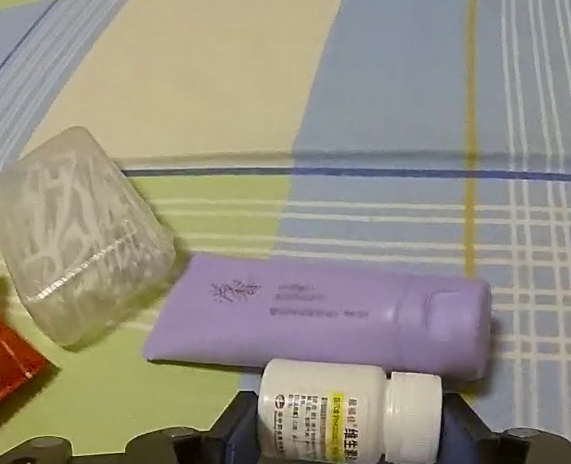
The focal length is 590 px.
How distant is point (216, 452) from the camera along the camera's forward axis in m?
0.106

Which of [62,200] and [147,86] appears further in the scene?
[147,86]

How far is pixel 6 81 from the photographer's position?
0.335 m

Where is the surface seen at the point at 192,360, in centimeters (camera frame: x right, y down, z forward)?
(-3.0, 4.0, 18.7)

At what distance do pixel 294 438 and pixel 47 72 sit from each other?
0.895 ft

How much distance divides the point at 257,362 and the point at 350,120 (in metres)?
0.114

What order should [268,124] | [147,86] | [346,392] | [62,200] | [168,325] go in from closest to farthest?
1. [346,392]
2. [168,325]
3. [62,200]
4. [268,124]
5. [147,86]

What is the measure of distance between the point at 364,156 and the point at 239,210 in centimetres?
5.2

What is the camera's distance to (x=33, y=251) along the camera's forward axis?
0.207 m

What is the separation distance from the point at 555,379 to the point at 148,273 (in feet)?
0.454

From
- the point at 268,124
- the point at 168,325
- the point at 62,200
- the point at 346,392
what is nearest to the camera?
the point at 346,392

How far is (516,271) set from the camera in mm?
186

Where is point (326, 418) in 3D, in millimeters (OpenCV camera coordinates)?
(10, 46, 144)

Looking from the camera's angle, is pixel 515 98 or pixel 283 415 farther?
pixel 515 98

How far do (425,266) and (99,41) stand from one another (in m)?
0.244

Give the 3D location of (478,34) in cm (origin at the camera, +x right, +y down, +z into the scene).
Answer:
(8.9, -9.5, 26.3)

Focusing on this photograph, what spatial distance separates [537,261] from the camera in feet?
0.611

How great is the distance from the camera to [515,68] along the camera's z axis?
0.245 m

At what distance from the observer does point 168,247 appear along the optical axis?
209mm

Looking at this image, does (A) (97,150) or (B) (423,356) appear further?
(A) (97,150)

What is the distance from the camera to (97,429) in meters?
0.182

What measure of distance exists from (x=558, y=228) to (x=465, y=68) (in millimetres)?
94

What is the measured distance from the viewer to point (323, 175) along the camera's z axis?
0.229 metres
